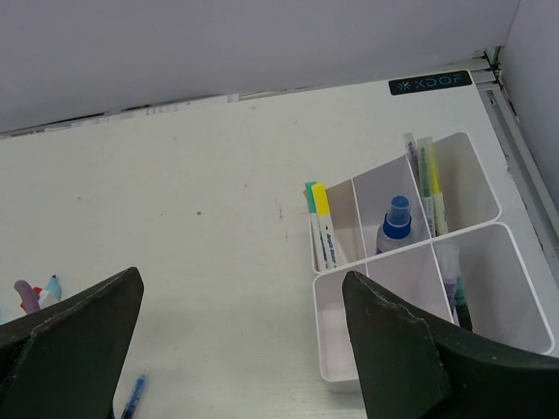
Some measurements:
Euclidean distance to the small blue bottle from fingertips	21 cm
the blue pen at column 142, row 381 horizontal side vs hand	left
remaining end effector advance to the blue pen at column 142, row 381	5 cm
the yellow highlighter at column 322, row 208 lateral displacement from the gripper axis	7 cm to the right
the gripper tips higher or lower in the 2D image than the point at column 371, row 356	higher
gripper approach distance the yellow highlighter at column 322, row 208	17 cm
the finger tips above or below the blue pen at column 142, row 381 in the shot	above
